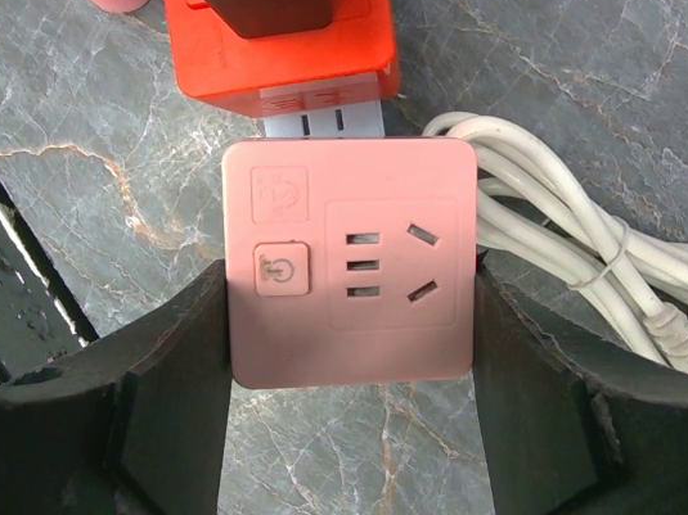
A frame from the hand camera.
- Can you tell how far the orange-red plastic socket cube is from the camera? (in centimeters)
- 14.4 cm
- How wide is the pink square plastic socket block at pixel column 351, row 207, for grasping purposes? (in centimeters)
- 5.7 cm
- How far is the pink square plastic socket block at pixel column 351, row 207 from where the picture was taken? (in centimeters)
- 12.7 cm
